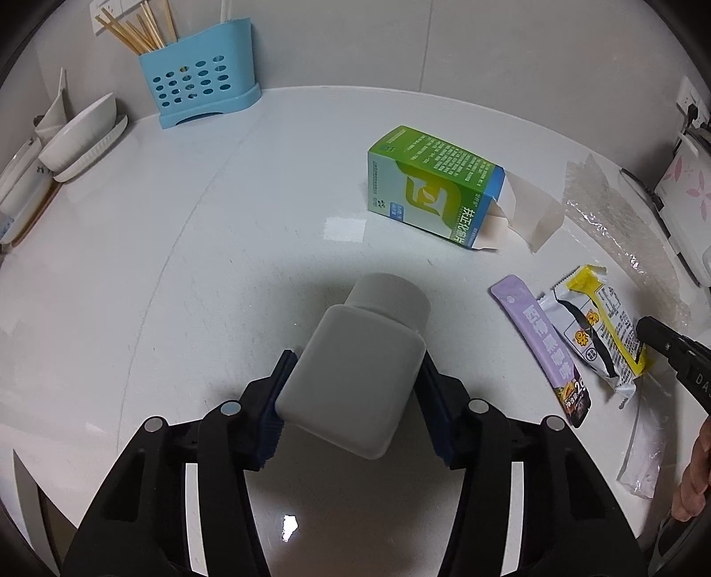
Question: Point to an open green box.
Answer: (x=436, y=187)

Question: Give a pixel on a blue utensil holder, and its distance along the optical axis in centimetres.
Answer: (x=200, y=84), 23 cm

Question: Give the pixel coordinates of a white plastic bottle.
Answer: (x=356, y=369)

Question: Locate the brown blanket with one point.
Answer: no brown blanket visible

